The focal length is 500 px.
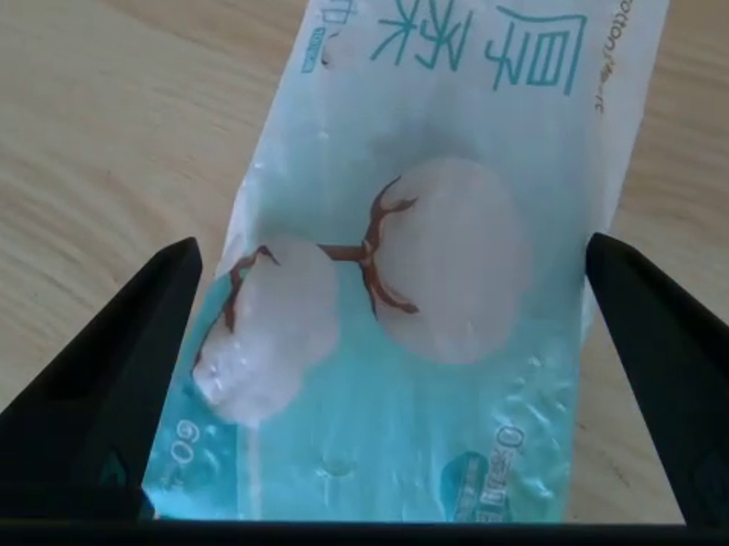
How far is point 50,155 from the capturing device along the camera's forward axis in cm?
22.4

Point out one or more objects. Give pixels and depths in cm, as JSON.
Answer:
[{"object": "tissue pack", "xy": [406, 260], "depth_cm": 12.2}]

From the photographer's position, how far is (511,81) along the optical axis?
5.03 inches

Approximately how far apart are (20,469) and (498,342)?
0.10 metres

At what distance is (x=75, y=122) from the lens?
0.23 m

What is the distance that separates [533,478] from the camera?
0.396 feet

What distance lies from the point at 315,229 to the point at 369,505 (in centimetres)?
6.8

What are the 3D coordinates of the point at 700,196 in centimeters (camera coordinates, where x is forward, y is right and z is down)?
(18.4, 12.5, -2.8)

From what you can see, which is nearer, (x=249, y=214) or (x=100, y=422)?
(x=100, y=422)

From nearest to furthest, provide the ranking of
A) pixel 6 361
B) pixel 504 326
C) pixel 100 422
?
pixel 100 422, pixel 504 326, pixel 6 361

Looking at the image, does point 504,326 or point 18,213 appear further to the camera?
point 18,213

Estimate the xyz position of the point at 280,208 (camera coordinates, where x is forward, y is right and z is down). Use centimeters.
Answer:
(13.0, -2.2, -1.7)

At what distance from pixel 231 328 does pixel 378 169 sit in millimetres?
55

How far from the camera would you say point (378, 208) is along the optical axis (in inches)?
4.92

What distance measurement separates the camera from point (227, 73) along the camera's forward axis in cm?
21.8

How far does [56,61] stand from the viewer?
0.23 m

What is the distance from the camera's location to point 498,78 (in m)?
0.13

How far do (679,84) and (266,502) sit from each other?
20.7 centimetres
